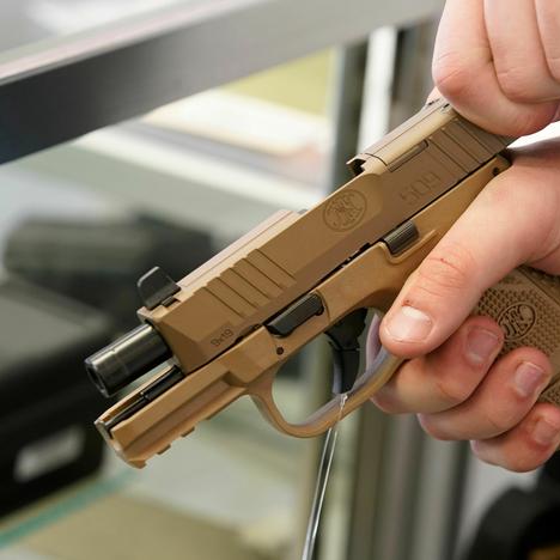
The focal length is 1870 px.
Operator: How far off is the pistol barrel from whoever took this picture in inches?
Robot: About 20.9 inches.
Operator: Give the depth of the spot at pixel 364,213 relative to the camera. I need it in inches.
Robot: About 22.6 inches.
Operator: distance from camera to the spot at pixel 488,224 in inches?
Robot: About 22.6 inches.
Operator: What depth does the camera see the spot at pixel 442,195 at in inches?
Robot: About 23.1 inches.
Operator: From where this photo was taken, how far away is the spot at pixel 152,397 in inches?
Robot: About 21.4 inches.
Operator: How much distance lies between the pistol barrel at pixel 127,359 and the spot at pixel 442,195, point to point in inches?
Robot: About 4.6 inches.
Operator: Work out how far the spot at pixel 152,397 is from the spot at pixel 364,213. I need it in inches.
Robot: About 3.4 inches.
